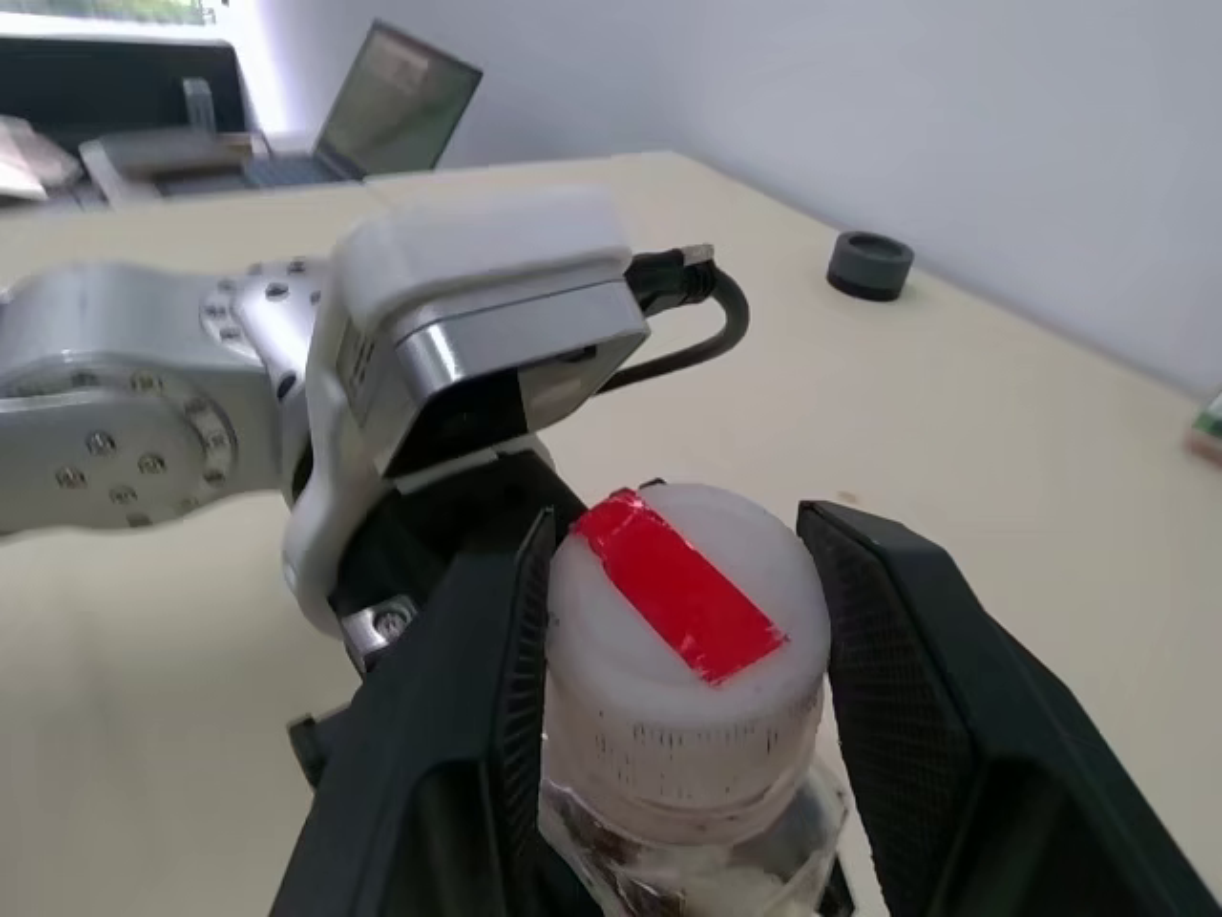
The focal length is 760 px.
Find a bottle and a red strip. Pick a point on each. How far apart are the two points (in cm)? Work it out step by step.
Bottle: pixel (690, 803), depth ≈ 9.1 cm
Red strip: pixel (680, 593), depth ≈ 9.2 cm
Difference across the image ≈ 2.5 cm
Depth difference = 9.2 - 9.1 = 0.1 cm
Distance = √(difference across the image² + depth difference²) = √(2.5² + 0.1²) = 2.5 cm
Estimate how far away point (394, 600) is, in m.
0.158
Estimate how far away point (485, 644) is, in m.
0.067
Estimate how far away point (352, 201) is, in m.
0.673
